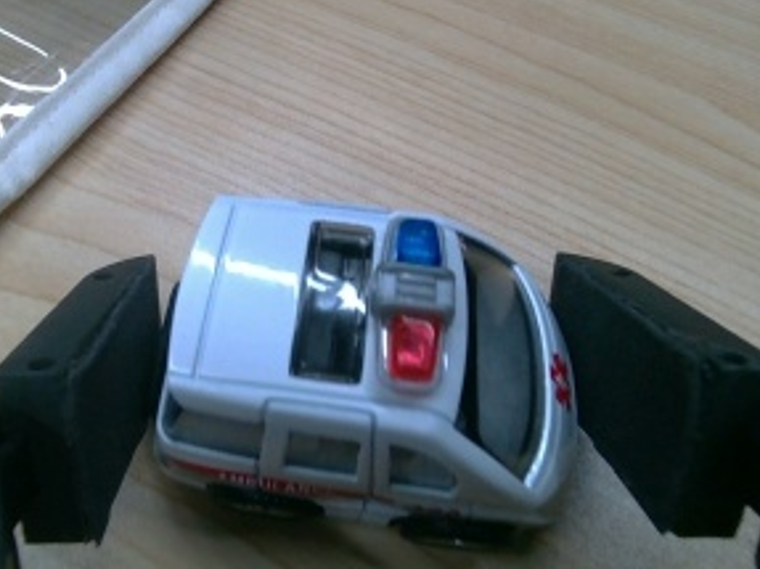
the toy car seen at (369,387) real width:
2 inches
